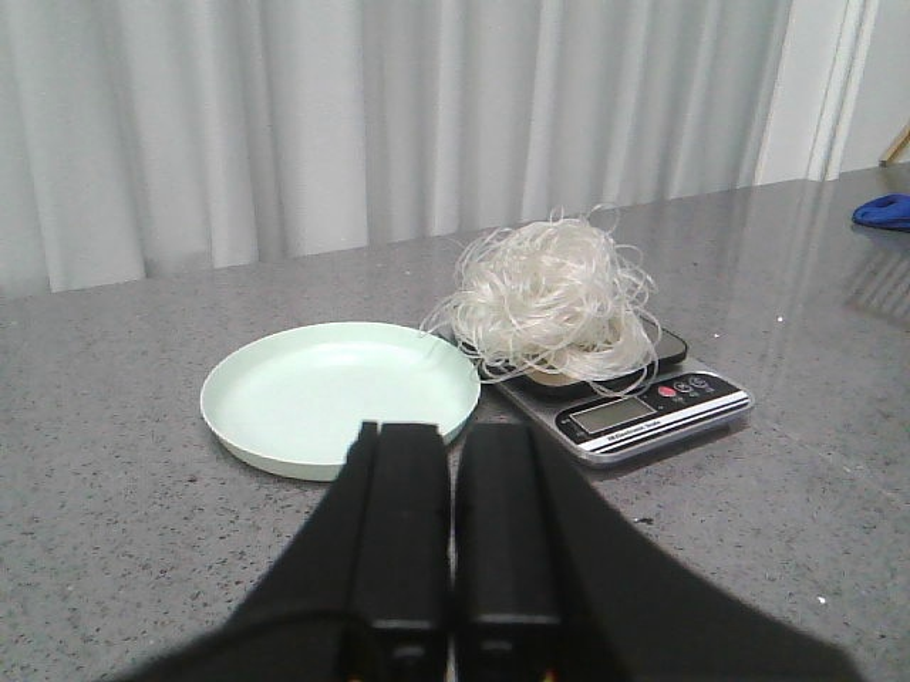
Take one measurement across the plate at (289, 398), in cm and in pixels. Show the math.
True size ≈ 17.7 cm
Edges: (216, 434), (464, 355)
Apparent size = √((464 - 216)² + (434 - 355)²) = 260 px
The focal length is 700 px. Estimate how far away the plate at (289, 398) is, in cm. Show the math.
Depth = focal length · true size / apparent size = 700 · 17.7 / 260 = 47.7 cm
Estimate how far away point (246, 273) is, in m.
0.710
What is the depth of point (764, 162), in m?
1.096
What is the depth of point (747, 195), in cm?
104.5
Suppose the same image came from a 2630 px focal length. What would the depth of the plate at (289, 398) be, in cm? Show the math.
Depth = focal length · true size / apparent size = 2630 · 17.7 / 260 = 179.0 cm
